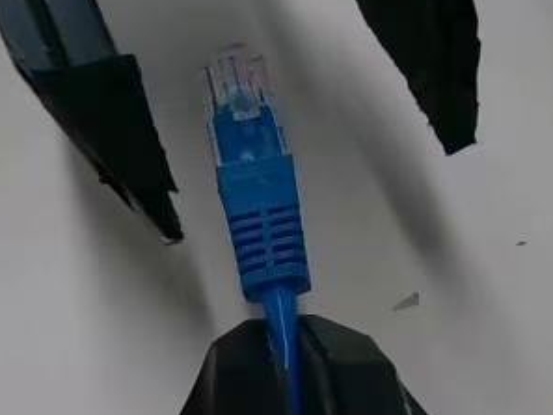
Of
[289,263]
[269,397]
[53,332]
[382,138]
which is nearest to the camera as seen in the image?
[269,397]

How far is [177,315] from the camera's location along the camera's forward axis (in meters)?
0.146

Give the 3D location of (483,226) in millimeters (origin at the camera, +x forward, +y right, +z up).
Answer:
(168, 46, -5)

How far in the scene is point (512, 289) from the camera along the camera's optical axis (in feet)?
0.522

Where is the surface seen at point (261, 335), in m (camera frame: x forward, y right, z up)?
(0.090, -0.002, -0.016)

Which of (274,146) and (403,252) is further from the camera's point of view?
(403,252)

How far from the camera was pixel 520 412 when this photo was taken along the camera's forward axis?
0.142 meters

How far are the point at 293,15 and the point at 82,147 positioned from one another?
102 mm

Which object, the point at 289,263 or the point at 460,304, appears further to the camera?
the point at 460,304

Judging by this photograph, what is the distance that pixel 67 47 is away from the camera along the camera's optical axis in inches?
4.62

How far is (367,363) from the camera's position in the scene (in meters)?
0.079

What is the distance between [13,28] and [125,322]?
0.195ft

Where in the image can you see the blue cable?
(259, 201)

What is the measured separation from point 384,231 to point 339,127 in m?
0.031

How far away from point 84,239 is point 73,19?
52mm

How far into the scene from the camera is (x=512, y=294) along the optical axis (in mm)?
158

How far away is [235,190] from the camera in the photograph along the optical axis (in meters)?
0.112

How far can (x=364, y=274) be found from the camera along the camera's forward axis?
0.157 m
